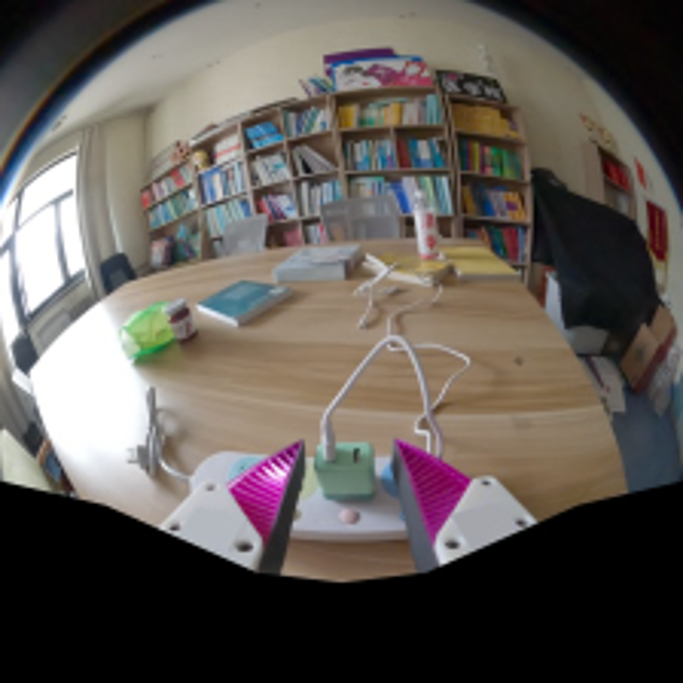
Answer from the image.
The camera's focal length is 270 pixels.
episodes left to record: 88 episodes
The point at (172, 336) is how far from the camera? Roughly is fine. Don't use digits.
fifty-three centimetres
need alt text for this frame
Fisheye view of a two-fingered gripper over a wooden table in a room lined with bookshelves.
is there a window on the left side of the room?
Yes, there is.
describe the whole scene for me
A gripper with magenta ridged fingers reaches toward a green charger on a white power strip at the near edge of a wooden table. Books, white cables and a bright green item are spread over the tabletop. Behind it are tall shelves full of books, with a window on the left and a black cover draped over something on the right.
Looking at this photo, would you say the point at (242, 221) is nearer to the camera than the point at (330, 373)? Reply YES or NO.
NO
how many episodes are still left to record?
There are 88 episodes left to record.
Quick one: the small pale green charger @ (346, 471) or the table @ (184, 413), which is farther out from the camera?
the table
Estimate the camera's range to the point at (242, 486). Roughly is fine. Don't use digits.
nine centimetres
